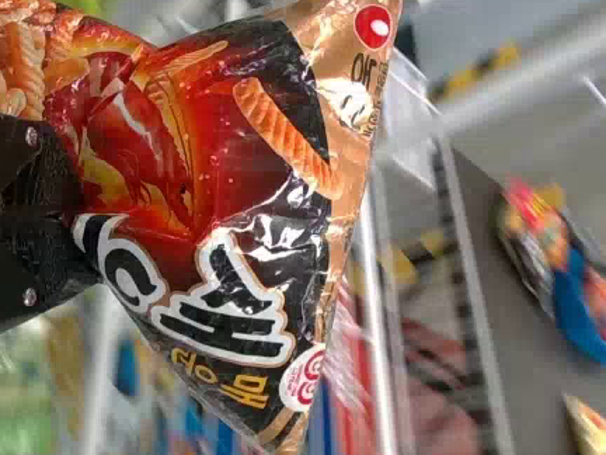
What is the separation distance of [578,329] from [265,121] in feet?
4.458

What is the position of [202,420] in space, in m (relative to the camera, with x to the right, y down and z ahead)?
(-0.079, 0.152, 0.434)

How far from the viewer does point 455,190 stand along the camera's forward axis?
47.70 inches

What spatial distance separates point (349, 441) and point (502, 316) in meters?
0.782

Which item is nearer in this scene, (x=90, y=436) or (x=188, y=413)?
(x=90, y=436)

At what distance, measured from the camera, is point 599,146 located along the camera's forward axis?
61.47 inches

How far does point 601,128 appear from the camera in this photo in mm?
1570

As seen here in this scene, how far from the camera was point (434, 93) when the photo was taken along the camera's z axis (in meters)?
2.127

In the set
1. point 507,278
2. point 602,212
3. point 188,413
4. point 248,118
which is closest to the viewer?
point 248,118

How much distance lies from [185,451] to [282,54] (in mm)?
356

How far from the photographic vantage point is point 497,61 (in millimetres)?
1970

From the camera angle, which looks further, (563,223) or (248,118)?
(563,223)

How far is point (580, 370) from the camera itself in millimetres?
1333

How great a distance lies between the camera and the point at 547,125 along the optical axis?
168.3 centimetres

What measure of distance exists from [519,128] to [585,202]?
12.50 inches

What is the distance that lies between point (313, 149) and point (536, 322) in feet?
3.971

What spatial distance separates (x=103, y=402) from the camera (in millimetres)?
286

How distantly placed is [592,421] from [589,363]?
0.264 metres

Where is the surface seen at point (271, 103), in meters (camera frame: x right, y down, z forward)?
(-0.010, -0.039, 0.171)

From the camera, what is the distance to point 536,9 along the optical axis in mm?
1850

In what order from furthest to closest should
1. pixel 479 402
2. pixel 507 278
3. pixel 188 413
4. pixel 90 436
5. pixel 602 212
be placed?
pixel 602 212, pixel 507 278, pixel 479 402, pixel 188 413, pixel 90 436

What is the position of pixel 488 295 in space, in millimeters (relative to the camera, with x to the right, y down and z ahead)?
(368, 135, 1127)

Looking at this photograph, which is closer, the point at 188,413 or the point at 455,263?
the point at 188,413
